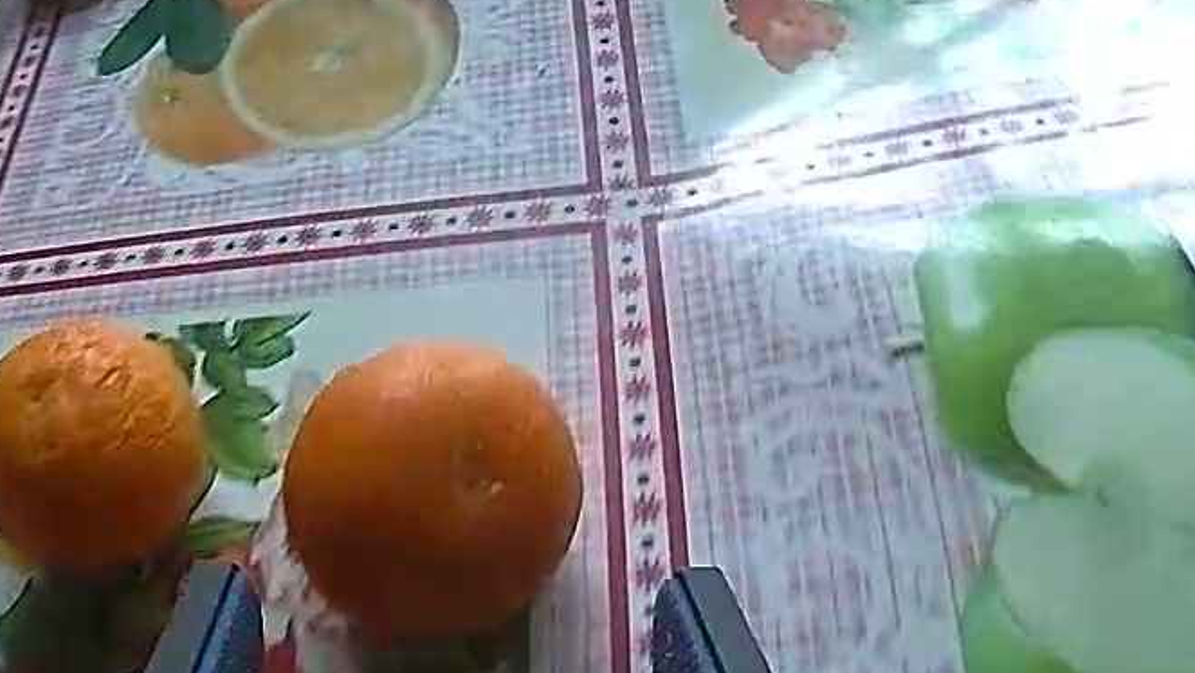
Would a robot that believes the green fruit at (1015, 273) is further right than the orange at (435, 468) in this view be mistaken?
no
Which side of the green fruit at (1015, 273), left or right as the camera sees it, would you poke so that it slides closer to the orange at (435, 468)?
right
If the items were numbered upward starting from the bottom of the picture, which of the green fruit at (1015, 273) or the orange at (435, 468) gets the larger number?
the green fruit
